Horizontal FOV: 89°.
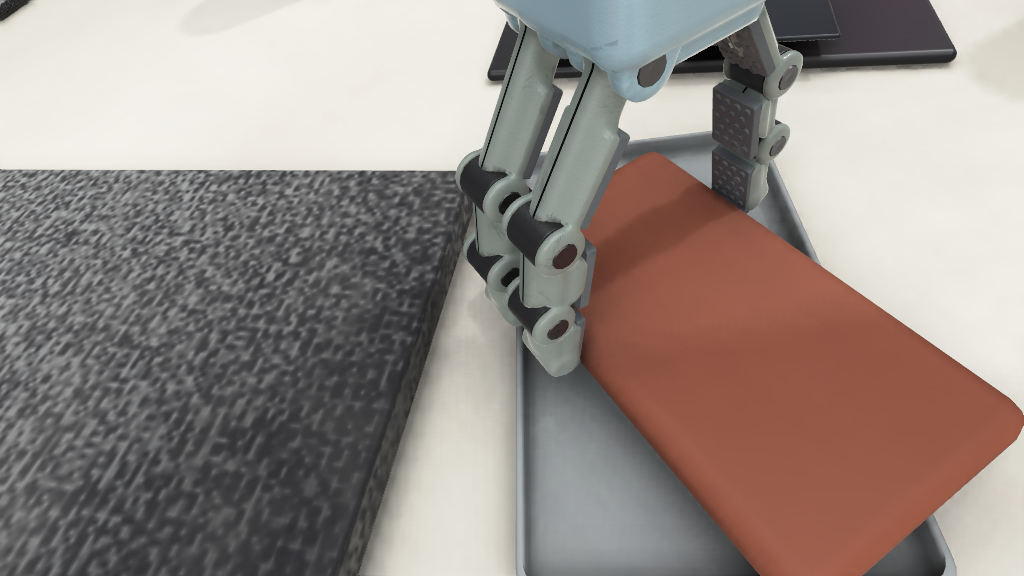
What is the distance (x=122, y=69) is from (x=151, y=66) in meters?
0.03

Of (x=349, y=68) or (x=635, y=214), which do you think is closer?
(x=635, y=214)

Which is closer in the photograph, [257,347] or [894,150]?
[257,347]

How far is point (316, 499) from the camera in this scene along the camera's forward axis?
173 millimetres

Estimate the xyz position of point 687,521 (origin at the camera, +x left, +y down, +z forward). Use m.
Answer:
(-0.056, 0.074, 0.167)

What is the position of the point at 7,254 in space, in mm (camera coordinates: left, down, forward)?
(270, -18, 281)

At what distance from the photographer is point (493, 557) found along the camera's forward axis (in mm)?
173

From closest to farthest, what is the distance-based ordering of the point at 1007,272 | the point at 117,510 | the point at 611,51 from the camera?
the point at 611,51
the point at 117,510
the point at 1007,272

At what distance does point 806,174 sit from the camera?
25.1 centimetres

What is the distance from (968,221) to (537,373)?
0.19 m

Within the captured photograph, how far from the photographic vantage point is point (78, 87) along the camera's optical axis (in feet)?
1.44

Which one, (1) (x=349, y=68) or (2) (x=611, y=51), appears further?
(1) (x=349, y=68)

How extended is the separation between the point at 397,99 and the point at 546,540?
28.6 centimetres

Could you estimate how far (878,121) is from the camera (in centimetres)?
26.5

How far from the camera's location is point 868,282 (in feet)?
0.69

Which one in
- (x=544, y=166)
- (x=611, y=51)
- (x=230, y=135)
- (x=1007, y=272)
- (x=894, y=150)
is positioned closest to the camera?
(x=611, y=51)

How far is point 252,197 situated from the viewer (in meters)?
0.28

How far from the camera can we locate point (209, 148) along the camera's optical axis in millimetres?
349

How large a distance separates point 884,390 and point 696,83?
214mm

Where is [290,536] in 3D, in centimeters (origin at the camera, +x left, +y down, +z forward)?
(7.1, 7.9, 16.8)

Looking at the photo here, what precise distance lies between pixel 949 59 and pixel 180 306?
40.4 centimetres

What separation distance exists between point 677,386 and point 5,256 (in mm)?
346

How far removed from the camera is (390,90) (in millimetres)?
356
